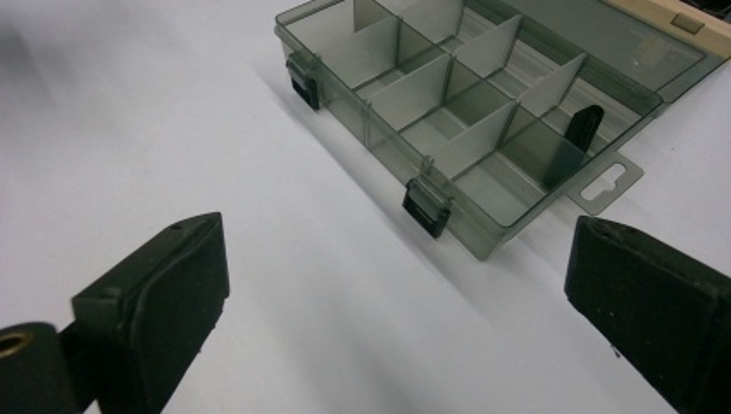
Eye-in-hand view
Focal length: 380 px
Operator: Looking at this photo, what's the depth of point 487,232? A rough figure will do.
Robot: 0.17 m
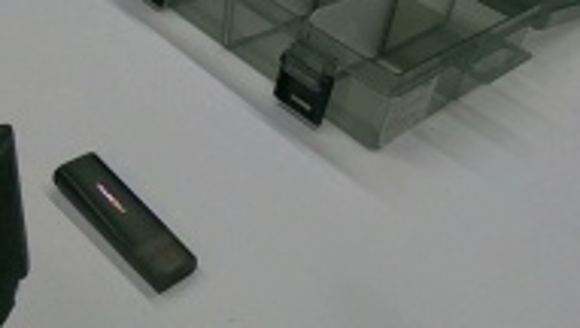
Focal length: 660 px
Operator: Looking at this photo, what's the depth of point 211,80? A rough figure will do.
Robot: 0.31 m
